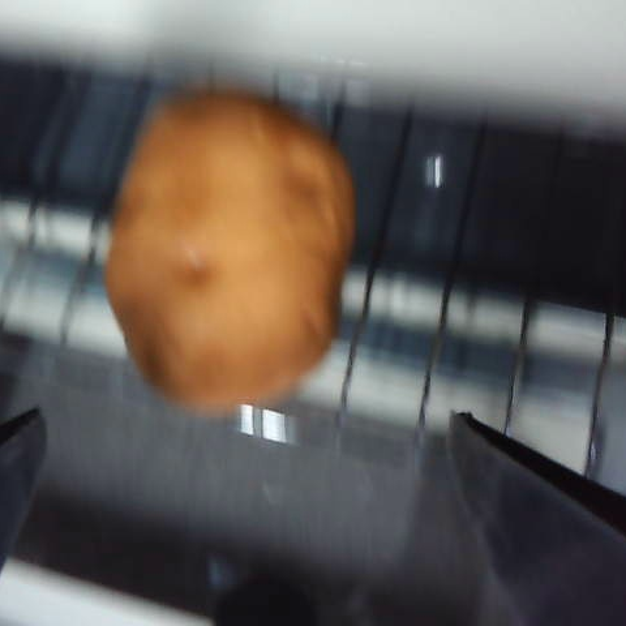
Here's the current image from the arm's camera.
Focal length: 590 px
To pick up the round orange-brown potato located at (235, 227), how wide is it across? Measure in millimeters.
60
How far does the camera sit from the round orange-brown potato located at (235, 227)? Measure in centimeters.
13.6
